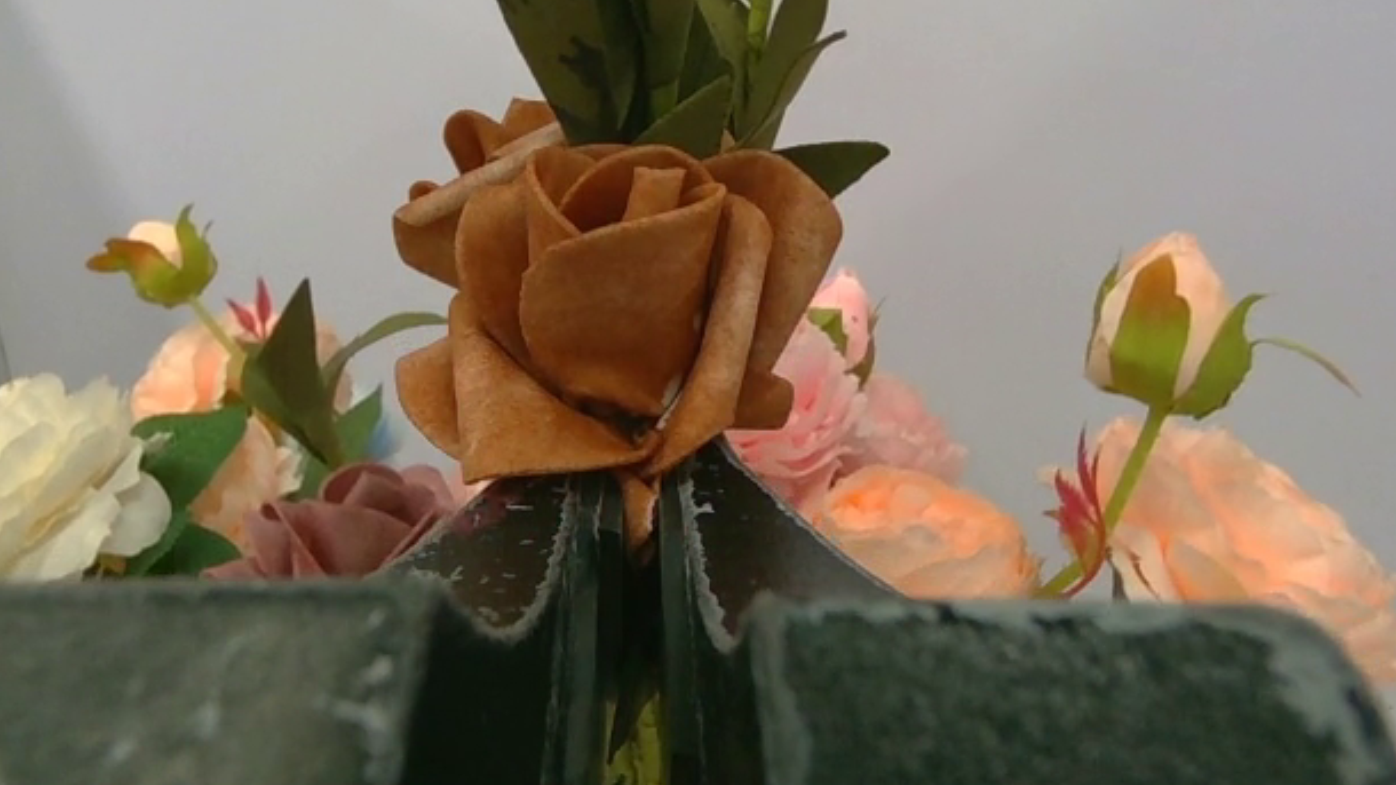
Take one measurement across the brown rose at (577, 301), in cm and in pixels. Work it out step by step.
Actual size ~ 3.7 cm
Endpoints: (452, 258), (771, 370)
Size in pixels = sqrt((771 - 452)**2 + (370 - 258)**2) = 338 px
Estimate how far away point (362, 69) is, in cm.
59.0
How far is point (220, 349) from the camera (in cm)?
33.2
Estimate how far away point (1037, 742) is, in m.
0.030
